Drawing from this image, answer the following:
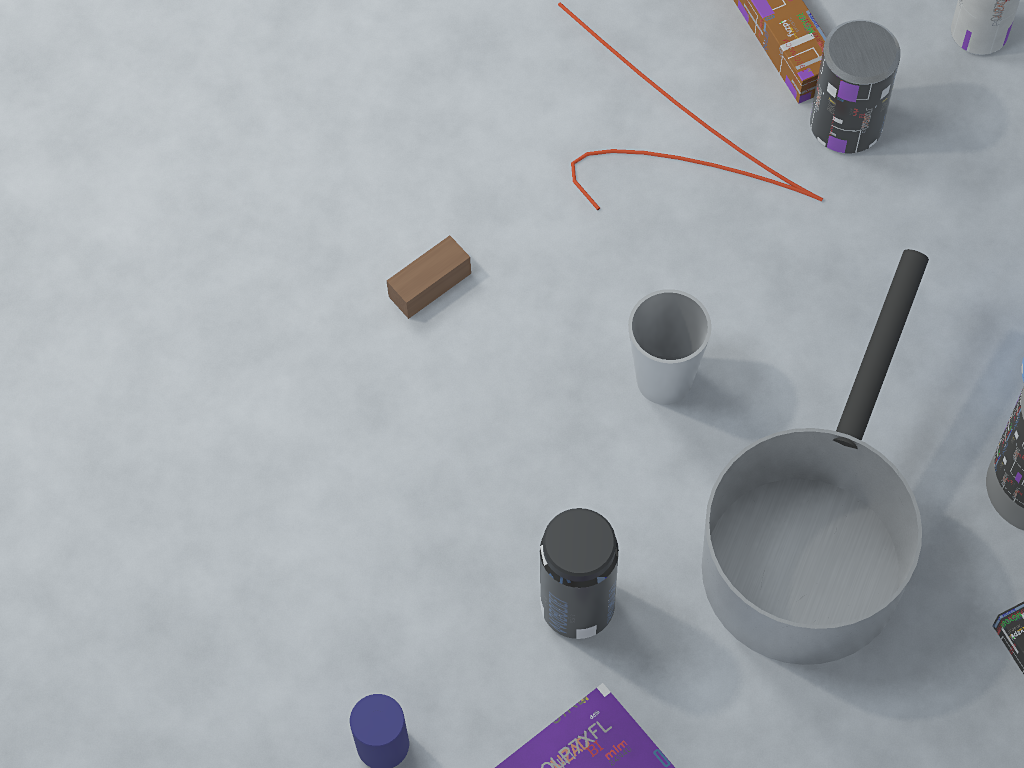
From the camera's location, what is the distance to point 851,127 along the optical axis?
1.974m

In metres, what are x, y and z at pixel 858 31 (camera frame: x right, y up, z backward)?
(0.299, 0.304, -1.930)

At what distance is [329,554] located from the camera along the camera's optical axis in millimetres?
1861

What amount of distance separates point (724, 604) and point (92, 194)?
2.251 ft

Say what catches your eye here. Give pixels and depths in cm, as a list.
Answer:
- block [429, 276]: 193.8 cm
- cup [668, 337]: 190.5 cm

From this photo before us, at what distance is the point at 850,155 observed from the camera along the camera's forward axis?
2018 millimetres

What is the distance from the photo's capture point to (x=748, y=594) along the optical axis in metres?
1.835

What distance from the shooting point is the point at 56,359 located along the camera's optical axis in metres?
1.944

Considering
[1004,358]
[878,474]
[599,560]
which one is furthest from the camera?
[1004,358]

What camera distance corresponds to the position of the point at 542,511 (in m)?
1.875

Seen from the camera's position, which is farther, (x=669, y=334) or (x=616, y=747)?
(x=669, y=334)

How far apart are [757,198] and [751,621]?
1.400 ft

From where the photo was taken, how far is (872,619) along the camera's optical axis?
1744 millimetres

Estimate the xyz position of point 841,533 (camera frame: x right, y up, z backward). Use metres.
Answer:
(0.273, -0.124, -1.857)

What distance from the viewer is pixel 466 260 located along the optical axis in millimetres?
1946

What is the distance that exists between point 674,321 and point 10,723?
636mm

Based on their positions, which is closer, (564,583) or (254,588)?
(564,583)

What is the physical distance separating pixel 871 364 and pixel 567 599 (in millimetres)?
316
